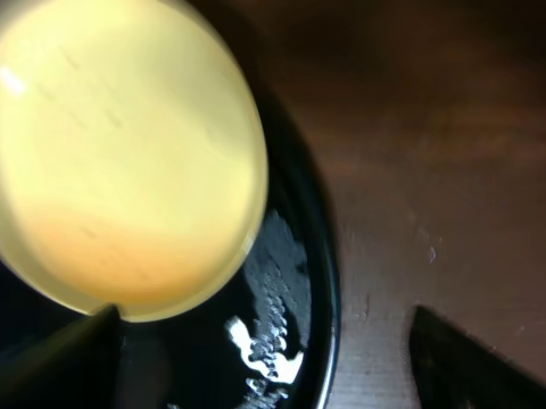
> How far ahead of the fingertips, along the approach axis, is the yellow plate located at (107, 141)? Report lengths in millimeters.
Roughly 146 millimeters
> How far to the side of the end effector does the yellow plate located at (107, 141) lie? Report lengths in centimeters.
Left by 9.4 centimeters
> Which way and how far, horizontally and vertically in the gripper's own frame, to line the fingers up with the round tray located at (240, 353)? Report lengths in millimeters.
Left by 14 millimeters, then down by 107 millimeters
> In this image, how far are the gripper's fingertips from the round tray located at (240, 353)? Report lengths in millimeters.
Roughly 144 millimeters
